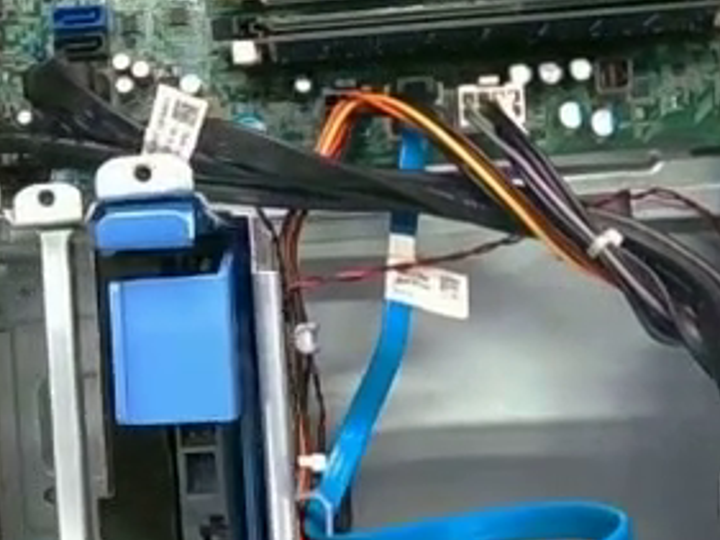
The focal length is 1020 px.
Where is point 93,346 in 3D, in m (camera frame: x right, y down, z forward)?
(-0.051, 0.015, 0.189)

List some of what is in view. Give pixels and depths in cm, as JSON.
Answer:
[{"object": "drive cage", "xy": [73, 523], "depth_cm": 18.2}]

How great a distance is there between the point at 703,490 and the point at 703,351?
0.107 meters

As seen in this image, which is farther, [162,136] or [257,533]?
[162,136]

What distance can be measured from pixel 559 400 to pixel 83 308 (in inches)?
7.78

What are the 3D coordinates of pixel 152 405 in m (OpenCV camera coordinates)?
(-0.037, 0.024, 0.179)

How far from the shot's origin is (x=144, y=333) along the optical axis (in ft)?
0.589

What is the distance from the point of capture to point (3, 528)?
32.7 centimetres

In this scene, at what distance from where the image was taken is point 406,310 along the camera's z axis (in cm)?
27.6

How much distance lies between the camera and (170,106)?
0.810ft

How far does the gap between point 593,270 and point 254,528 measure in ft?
0.405

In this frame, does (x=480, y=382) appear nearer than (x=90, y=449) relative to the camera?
No

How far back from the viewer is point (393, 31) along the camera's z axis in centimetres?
29.9

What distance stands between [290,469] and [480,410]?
15.7cm

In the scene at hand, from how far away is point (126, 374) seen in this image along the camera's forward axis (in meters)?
0.178

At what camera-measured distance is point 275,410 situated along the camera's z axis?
0.629 ft

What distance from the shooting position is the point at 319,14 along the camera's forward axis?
12.54 inches

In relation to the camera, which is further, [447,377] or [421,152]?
[447,377]
